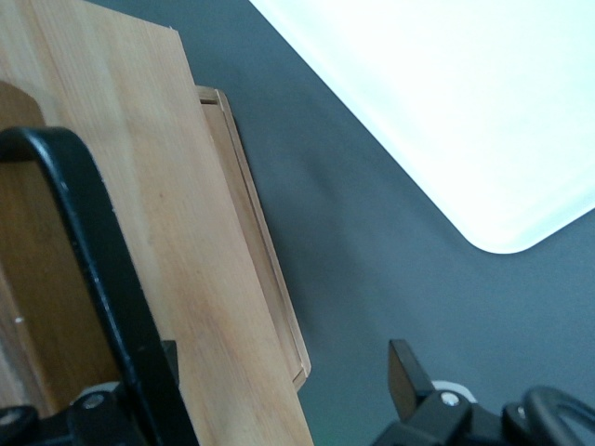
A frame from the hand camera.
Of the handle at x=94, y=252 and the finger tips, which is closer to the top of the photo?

The handle at x=94, y=252

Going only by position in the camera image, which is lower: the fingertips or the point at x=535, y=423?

The point at x=535, y=423

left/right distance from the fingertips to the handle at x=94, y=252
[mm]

Left 50 mm

